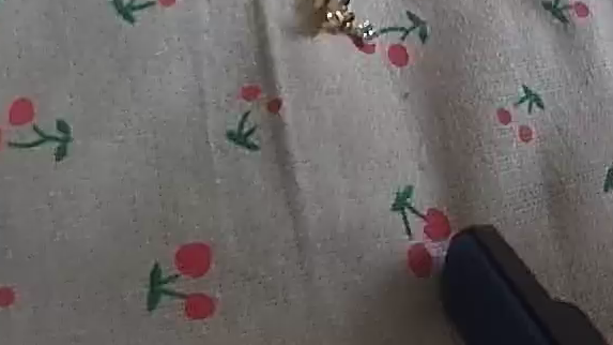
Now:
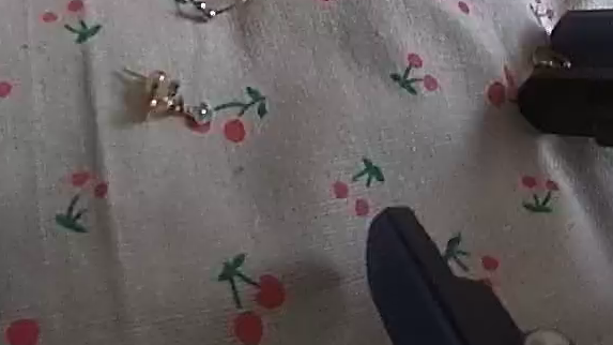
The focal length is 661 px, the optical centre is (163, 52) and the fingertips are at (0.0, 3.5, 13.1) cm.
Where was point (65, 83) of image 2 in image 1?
out of view
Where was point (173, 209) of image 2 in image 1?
[348, 129]
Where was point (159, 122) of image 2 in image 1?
[330, 38]
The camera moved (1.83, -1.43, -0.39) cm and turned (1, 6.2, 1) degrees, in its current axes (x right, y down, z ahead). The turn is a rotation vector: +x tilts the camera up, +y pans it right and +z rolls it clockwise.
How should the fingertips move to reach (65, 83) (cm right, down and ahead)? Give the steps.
Match in image 1: out of view, so can't triangulate
Estimated depth ≈ 13.0 cm
Right of the camera = (x − centre x) × depth ÷ focal length = (65 − 163) × 13.0 ÷ 661 = -1.9 cm
Down from the camera = (y − centre y) × depth ÷ focal length = (83 − 52) × 13.0 ÷ 661 = 0.6 cm
From the fingertips = (right, down, depth) − fingertips = (-1.9, 0.6, 13.0) − (0.0, 3.5, 13.1) = (-1.9, -2.9, -0.1) cm
If I closed now, would that point be between the fingertips? no
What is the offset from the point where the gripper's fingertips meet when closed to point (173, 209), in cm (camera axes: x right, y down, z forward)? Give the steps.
Match in image 1: (348, 129)
Lens distortion: small
Corrected for the turn = (348, 129) rotated by (-1, -6.2, -1) degrees = (275, 136)
Disparity in x = 275 − 173 = 102 px
Pixels from centre = 275 − 163 = 112 px
Depth = (focal length × move right − pixels from centre × move ahead) ÷ disparity = (661 × 1.83 − 112 × (-0.39)) ÷ 102 = (1209.63 − (-43.68)) ÷ 102 = 1253.31 ÷ 102 = 12.3 cm
Right of the camera = (x − centre x) × depth ÷ focal length = (173 − 163) × 12.3 ÷ 661 = 0.2 cm
Down from the camera = (y − centre y) × depth ÷ focal length = (209 − 52) × 12.3 ÷ 661 = 2.9 cm
From the fingertips = (right, down, depth) − fingertips = (0.2, 2.9, 12.3) − (0.0, 3.5, 13.1) = (0.2, -0.6, -0.8) cm
If I closed now, would that point be between the fingertips? yes
